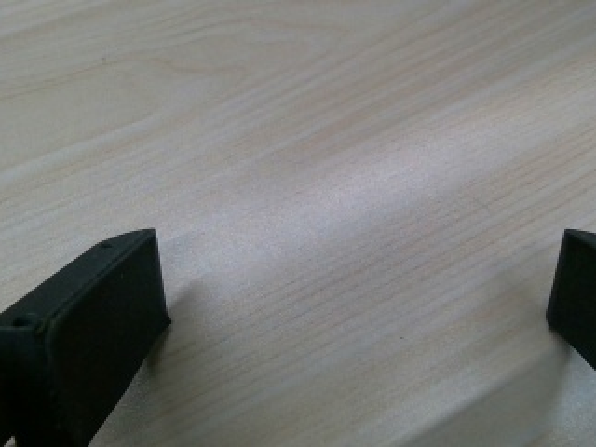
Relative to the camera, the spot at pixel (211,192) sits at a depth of 117 mm.
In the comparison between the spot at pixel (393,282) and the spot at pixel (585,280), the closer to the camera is the spot at pixel (585,280).
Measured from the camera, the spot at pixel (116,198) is 118 mm away.
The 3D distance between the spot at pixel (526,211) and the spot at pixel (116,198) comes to 116 mm.
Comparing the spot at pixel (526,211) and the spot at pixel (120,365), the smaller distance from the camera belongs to the spot at pixel (120,365).
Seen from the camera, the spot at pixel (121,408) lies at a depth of 94 mm.
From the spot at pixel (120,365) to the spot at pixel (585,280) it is 89 mm.
